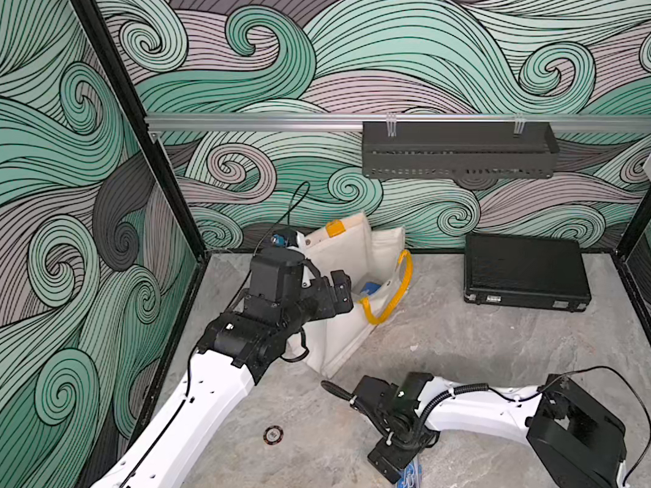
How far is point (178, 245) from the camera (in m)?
1.170
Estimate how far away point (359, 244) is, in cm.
105.5
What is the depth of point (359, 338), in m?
1.052
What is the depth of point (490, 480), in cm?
84.5
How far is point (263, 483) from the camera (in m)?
0.843
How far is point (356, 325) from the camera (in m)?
0.954
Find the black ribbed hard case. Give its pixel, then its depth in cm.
(497, 261), 113.1 cm
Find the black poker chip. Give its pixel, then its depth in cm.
(274, 435), 90.0 cm
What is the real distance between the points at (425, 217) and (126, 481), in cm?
93.9
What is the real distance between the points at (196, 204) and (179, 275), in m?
0.193
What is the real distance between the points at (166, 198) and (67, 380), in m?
0.505
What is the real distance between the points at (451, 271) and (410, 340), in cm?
25.0
